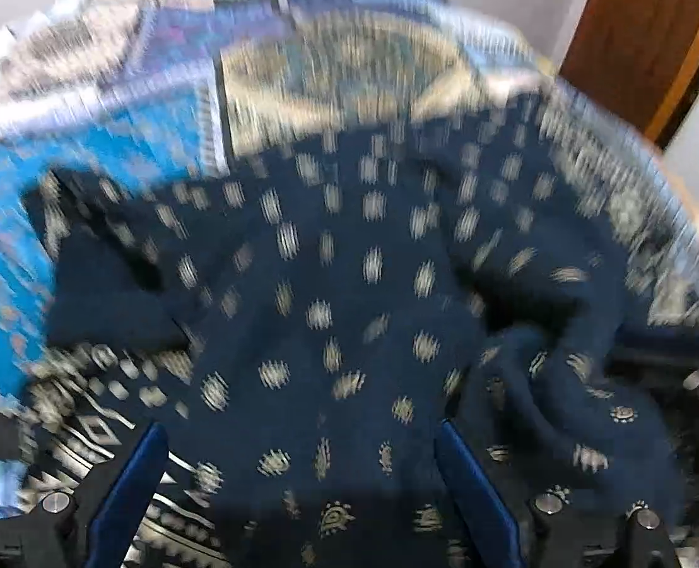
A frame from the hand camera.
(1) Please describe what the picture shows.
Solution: The picture shows a gripper positioned over a crumpled dark navy fabric with small pale motifs, which lies on a colourful patterned cloth.
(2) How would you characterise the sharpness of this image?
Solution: Blurred, especially towards the top
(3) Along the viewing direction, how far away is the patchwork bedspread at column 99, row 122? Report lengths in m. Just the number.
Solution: 0.271
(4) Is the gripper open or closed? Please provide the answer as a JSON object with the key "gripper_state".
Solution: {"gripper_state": "open"}
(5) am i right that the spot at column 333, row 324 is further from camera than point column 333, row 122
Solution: No
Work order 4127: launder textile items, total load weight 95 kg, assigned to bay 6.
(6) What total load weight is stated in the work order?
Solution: The stated total load weight is 95 kg.
